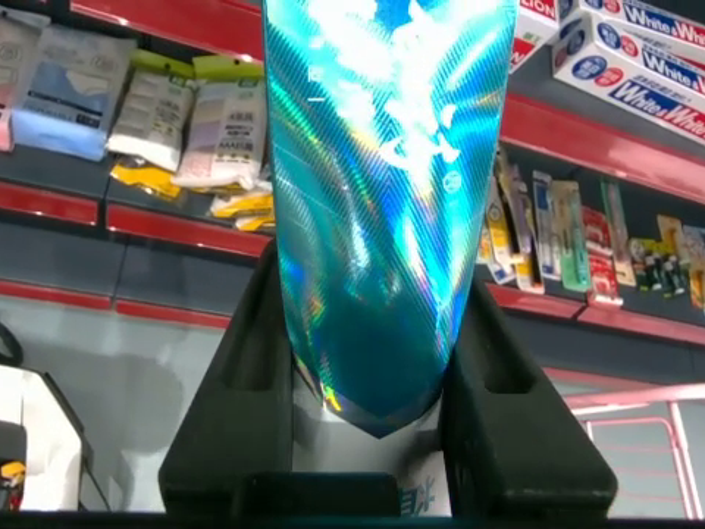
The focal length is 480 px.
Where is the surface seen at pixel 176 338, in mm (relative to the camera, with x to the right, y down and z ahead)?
(-430, 182, 1131)

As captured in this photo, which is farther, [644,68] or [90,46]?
[90,46]

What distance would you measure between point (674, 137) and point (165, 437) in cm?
107.8

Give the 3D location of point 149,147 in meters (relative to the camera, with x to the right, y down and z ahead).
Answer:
(-0.300, -0.170, 0.681)

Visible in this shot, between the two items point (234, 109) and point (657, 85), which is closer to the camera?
point (657, 85)

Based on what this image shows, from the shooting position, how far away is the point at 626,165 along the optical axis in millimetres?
503

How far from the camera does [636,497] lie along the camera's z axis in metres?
1.55

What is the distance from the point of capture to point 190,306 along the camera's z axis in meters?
1.07

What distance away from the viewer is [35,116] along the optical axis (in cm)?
62.9

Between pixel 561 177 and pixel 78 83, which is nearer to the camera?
pixel 78 83

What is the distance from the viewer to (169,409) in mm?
1089

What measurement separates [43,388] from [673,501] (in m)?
1.79

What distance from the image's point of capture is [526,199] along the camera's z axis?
0.98m

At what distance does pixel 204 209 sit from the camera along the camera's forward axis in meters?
0.73

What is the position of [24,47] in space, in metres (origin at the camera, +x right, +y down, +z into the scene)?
(-0.474, -0.313, 0.655)

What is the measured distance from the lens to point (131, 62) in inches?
28.81

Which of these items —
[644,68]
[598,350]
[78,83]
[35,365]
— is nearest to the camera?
[644,68]

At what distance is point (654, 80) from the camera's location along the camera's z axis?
0.45m

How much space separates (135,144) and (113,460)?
0.73m

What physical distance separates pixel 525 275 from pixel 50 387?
900mm

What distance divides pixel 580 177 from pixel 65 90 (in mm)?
985

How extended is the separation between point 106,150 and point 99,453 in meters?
0.70

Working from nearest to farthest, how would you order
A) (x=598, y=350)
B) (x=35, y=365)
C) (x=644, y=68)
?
(x=644, y=68), (x=35, y=365), (x=598, y=350)
